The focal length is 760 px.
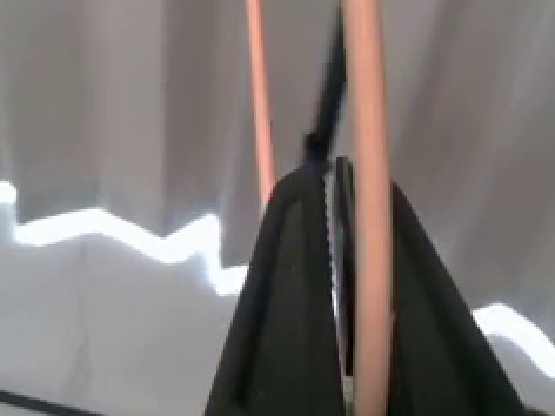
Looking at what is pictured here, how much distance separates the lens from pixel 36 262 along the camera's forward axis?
138.8 centimetres

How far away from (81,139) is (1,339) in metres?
0.37

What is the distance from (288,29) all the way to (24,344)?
2.269ft

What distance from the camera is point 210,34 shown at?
1125mm

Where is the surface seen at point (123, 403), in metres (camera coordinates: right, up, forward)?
(-0.254, -0.320, 1.247)

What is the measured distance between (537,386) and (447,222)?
367 mm

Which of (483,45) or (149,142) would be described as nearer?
(483,45)

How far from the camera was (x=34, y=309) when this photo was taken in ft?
4.36

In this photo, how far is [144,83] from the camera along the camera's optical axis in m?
1.21

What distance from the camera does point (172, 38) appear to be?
113.4cm

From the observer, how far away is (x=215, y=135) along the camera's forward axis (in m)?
1.27

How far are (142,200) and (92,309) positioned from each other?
21.6cm

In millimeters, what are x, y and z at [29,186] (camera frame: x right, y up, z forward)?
(-466, 41, 1417)

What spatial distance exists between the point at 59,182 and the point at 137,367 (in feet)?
1.26

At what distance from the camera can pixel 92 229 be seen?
145.0cm

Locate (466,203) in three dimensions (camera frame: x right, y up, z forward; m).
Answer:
(0.304, 0.009, 1.225)

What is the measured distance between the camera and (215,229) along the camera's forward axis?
4.674 feet

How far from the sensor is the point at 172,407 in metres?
1.25

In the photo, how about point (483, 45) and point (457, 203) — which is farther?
point (457, 203)

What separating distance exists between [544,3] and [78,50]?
702 millimetres
